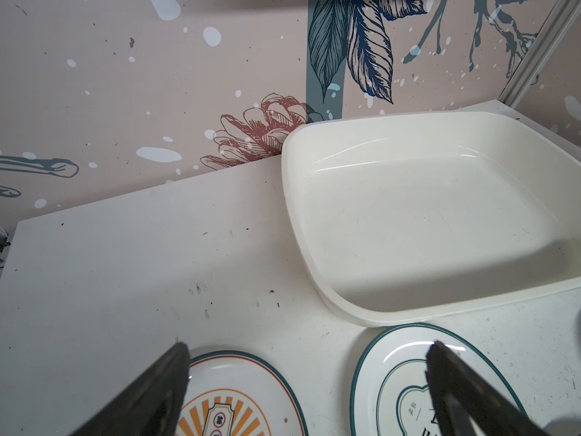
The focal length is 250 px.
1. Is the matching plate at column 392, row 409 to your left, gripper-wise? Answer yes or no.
No.
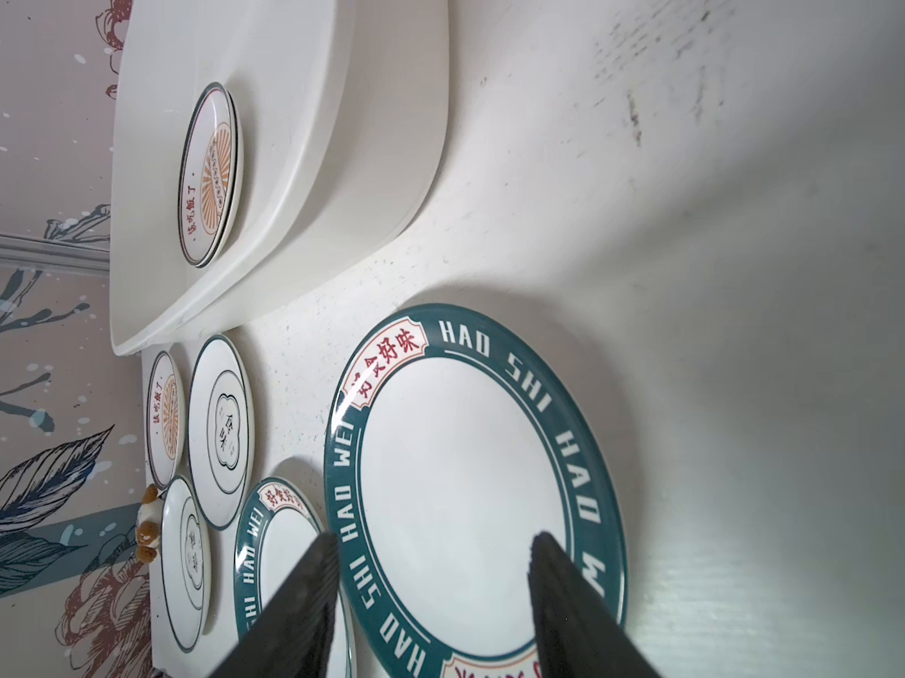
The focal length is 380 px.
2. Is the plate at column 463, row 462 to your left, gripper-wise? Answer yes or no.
No.
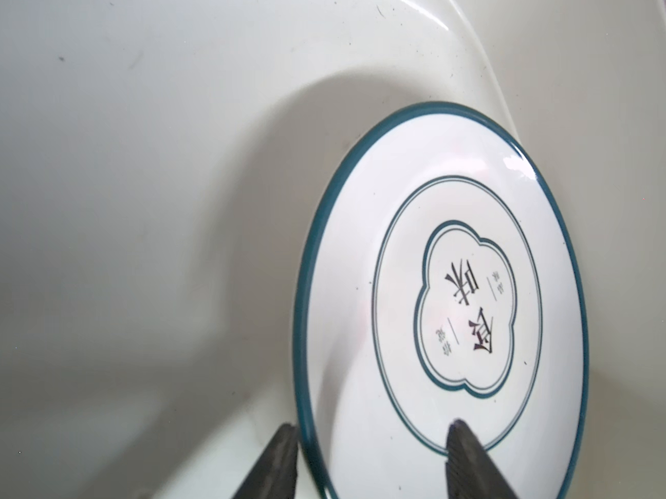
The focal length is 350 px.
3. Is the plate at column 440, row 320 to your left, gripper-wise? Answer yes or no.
No.
